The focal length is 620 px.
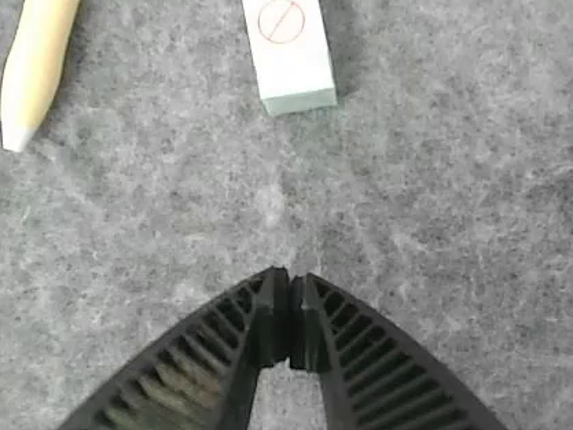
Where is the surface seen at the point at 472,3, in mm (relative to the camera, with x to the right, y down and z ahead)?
(43, -50, 141)

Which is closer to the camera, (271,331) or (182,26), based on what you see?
(271,331)

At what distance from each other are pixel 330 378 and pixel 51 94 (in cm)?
9.2

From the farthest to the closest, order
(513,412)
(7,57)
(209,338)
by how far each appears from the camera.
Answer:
1. (7,57)
2. (513,412)
3. (209,338)

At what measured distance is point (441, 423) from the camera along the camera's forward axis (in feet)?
0.292

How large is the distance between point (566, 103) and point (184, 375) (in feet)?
0.331

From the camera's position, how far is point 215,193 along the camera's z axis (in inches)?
5.60

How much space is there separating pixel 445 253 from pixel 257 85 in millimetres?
58

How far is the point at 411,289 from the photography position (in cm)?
13.6

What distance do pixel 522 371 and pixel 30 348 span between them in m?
0.107

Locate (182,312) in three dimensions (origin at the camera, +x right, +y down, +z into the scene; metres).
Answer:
(-0.023, 0.021, 0.140)

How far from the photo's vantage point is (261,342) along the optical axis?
0.384ft

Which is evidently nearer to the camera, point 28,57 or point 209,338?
point 209,338

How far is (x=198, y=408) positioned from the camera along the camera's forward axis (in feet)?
0.303

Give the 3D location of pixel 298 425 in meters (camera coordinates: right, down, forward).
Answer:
(0.003, 0.045, 0.135)

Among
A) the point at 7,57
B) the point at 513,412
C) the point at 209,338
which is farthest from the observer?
the point at 7,57

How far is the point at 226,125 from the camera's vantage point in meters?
0.143

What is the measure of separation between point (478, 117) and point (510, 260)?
33mm

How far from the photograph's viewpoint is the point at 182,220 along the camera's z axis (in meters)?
0.142

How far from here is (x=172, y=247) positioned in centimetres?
14.2

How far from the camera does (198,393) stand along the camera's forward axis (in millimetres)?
96

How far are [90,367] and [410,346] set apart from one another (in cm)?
7.4
